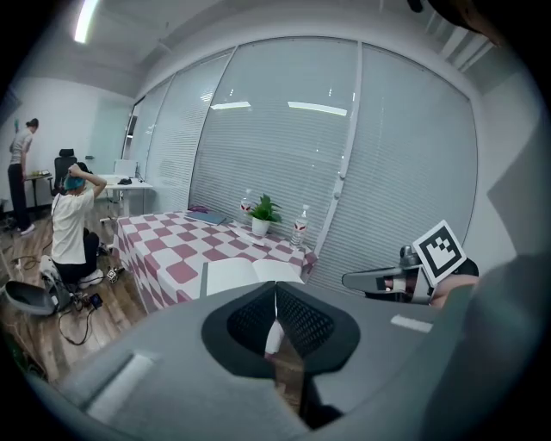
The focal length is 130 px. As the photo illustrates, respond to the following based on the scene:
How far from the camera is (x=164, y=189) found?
1.126 meters

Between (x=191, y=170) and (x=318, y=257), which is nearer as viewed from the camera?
(x=318, y=257)

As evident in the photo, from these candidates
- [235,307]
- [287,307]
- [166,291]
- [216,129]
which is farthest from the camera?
[216,129]

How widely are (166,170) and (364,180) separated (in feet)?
5.599

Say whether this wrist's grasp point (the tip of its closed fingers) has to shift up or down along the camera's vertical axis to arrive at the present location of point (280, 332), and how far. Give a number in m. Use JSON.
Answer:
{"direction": "down", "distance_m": 0.181}

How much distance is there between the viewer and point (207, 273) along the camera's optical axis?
0.327 meters

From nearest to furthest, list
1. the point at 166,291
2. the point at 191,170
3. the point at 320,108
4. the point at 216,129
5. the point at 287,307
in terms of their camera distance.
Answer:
the point at 287,307
the point at 166,291
the point at 320,108
the point at 216,129
the point at 191,170

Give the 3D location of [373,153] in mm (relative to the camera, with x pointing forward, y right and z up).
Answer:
(576, 542, 365)

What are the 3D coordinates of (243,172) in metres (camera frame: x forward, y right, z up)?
(0.819, -0.211, 0.310)

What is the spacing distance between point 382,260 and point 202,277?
0.902 meters

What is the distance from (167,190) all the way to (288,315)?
1564 mm

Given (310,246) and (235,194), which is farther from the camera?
(235,194)

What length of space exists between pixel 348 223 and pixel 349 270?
11.62 inches

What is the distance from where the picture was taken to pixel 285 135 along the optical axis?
70.5cm

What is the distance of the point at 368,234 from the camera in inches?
25.36

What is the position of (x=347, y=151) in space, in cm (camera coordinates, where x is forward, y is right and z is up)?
(60.7, 39.1, 37.2)

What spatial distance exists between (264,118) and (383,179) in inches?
31.85

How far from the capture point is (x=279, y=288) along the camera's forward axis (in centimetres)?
9.5

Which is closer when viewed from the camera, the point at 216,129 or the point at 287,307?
the point at 287,307

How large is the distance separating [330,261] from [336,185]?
442 millimetres

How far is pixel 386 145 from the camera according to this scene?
1.783 ft

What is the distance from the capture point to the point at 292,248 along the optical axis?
651mm

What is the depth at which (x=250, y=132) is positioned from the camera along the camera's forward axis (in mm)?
763

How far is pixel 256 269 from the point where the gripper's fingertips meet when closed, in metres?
0.314

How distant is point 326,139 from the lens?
64.1cm

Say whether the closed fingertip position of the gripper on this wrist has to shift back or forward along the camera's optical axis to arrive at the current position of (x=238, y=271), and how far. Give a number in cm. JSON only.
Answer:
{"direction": "forward", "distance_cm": 26.0}

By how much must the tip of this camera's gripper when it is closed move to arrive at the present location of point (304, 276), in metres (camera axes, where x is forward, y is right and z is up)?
(0.635, 0.169, -0.291)
